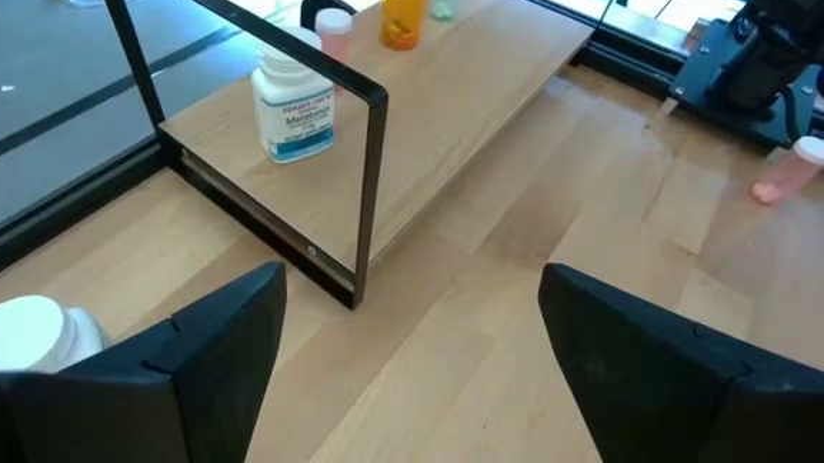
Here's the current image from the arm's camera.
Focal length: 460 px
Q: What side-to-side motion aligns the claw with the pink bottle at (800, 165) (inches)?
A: right by 13.7 inches
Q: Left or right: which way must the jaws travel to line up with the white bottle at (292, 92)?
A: left
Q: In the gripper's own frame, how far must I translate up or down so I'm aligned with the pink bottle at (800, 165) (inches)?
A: down by 1.6 inches
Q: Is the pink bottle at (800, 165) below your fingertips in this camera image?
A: no
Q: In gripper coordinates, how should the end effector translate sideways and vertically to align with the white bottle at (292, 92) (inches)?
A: left by 2.4 inches, up by 1.0 inches
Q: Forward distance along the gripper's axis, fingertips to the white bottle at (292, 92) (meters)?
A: 0.208 meters
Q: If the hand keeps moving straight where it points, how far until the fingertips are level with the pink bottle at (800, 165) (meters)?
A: 0.278 meters
